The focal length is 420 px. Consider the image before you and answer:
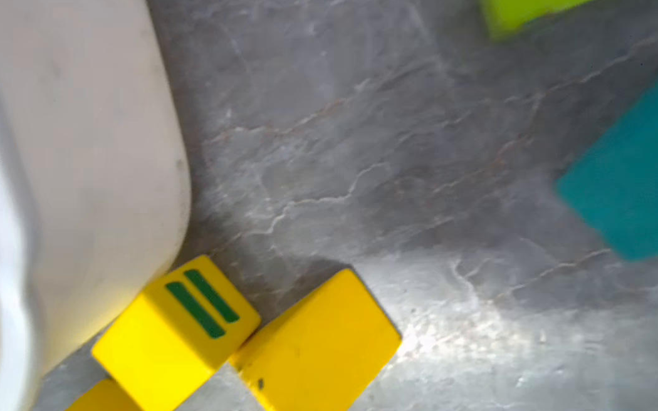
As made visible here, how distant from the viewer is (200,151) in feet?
0.447

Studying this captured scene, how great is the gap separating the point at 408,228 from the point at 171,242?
0.068 m

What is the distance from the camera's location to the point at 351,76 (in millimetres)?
116

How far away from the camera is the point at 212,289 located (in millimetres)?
138

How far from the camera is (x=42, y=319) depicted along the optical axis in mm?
80

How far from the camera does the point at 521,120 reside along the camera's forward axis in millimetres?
105

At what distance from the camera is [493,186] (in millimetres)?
111

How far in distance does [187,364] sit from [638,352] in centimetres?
12.6

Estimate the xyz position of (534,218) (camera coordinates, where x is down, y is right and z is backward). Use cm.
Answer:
(0.3, 5.6, -10.9)

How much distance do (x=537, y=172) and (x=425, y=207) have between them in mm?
31

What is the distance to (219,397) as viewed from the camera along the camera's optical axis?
159 mm

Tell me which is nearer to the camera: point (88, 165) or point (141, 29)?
point (88, 165)

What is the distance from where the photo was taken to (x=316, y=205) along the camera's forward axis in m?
0.129

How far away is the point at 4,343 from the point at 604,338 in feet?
0.453

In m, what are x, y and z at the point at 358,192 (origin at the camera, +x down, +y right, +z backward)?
(-0.003, 0.009, -0.124)

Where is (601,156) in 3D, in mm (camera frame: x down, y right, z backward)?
(-10, 63, -91)

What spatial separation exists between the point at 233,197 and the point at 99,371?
0.093 m

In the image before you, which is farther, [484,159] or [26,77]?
[484,159]

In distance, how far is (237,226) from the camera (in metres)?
0.139

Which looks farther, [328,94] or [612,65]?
[328,94]
